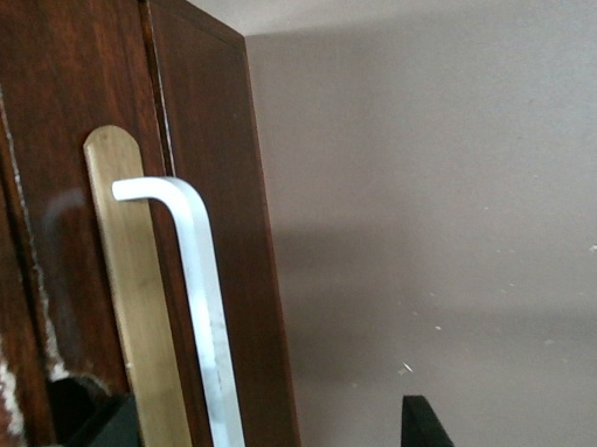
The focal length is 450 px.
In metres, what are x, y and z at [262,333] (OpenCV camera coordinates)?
(-0.023, 0.071, 0.287)

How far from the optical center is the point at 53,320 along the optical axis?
0.461 ft

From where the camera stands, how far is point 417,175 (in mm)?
285

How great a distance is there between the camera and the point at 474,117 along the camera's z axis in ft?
0.888

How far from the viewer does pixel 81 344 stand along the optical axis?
14.9 centimetres

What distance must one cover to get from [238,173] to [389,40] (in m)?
0.122

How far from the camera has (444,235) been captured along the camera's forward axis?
0.932 feet

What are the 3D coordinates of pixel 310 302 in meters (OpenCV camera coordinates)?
(0.008, 0.056, 0.319)

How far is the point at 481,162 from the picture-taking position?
10.72 inches

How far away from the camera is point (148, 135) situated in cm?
19.8

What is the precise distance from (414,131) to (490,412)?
0.188m

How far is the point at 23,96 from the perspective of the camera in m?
0.141

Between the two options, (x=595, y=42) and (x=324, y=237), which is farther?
(x=324, y=237)

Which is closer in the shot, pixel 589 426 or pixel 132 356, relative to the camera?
pixel 132 356

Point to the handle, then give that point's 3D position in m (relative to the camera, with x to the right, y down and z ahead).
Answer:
(202, 336), at (-0.036, 0.043, 0.168)

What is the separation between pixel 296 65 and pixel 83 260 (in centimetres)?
20.0

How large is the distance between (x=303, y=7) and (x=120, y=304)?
8.74 inches

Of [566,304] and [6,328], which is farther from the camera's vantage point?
[566,304]
